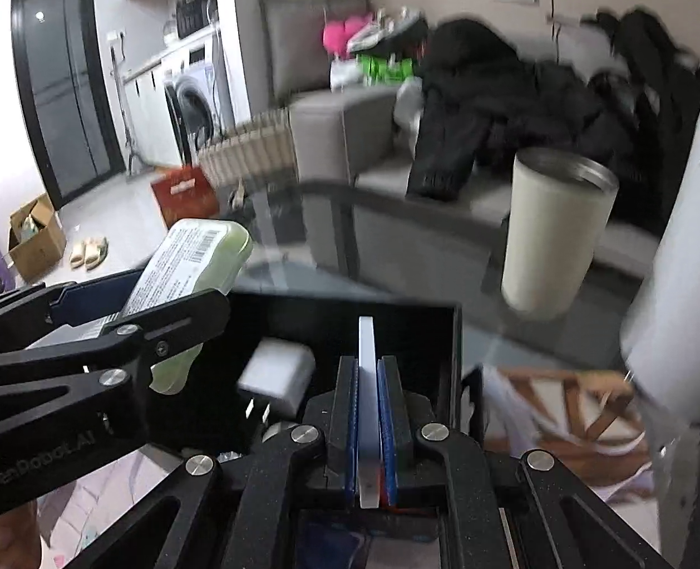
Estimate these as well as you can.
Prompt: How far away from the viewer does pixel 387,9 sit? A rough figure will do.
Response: 111 cm

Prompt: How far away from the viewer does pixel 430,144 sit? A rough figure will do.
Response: 71 cm

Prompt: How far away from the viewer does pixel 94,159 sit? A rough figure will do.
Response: 220 cm

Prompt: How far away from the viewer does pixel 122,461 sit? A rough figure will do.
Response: 19 cm

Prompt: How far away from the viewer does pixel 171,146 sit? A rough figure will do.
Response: 201 cm

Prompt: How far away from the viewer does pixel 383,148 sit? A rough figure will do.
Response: 85 cm

